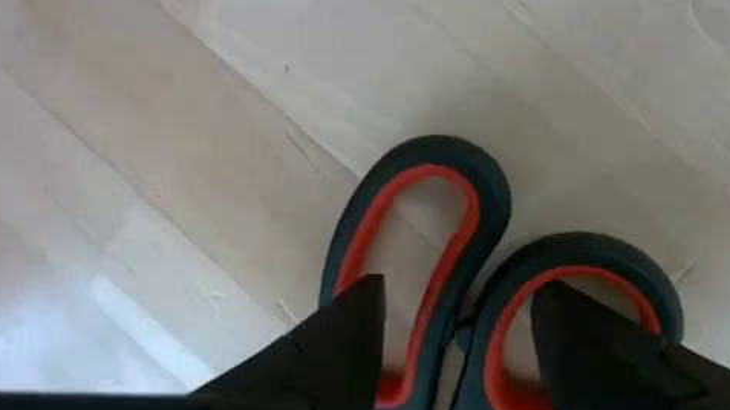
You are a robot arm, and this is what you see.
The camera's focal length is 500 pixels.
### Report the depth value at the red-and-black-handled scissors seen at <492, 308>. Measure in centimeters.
about 9.0 cm

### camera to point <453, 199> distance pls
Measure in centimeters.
about 8.9 cm

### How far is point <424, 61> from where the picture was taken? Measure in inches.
about 3.2 in

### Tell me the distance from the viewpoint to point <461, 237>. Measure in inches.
about 3.5 in

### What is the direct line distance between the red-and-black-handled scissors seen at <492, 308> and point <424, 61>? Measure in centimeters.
about 4.6 cm

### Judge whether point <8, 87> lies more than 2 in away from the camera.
yep

